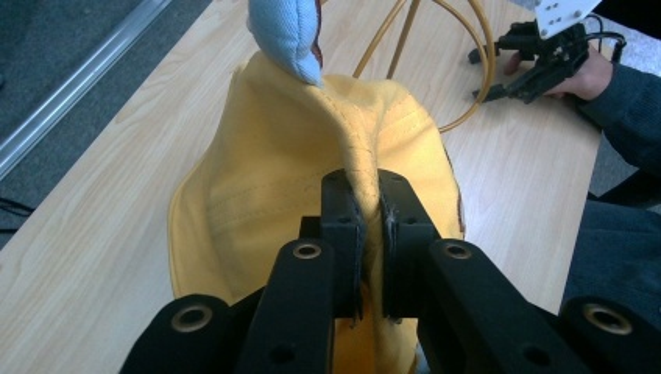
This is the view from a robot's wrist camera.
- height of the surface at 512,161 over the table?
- Approx. 0 millimeters.
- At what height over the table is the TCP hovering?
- Approx. 295 millimeters.
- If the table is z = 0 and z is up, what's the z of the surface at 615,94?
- Approx. 55 millimeters.
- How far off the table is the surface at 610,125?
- Approx. 23 millimeters.
